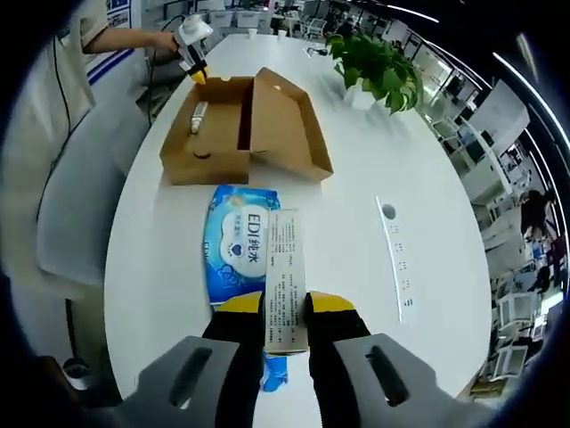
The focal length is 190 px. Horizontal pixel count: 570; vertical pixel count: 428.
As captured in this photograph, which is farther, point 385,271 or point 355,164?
point 355,164

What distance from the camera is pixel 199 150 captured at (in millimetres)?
363

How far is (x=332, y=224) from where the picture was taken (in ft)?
1.131

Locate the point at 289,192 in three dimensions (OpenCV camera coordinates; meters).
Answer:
(0.008, -0.036, 0.359)

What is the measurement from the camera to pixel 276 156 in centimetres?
27.8

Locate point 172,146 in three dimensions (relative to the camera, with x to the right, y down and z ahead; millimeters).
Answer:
(-211, -119, 289)

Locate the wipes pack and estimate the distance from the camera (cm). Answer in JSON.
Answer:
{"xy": [240, 254], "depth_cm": 24.8}

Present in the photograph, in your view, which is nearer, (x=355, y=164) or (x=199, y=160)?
(x=199, y=160)

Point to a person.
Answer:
(67, 62)

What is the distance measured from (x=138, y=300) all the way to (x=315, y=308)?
30.6 centimetres

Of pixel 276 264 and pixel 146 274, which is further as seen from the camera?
pixel 146 274

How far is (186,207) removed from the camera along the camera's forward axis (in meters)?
0.305

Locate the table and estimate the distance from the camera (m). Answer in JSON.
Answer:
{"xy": [374, 250], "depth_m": 0.337}

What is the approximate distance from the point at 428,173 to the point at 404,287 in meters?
0.432

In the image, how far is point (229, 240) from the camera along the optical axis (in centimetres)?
25.3

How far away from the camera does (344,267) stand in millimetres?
311

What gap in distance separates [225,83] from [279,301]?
0.508 m

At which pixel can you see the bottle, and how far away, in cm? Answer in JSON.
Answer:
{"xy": [197, 118], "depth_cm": 37.1}

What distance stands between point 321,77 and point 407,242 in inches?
29.18

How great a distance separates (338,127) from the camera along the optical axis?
1.620 feet

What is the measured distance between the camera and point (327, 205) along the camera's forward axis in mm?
361

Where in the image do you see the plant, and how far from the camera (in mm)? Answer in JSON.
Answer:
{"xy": [378, 67], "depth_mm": 390}

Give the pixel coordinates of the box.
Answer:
(245, 125)
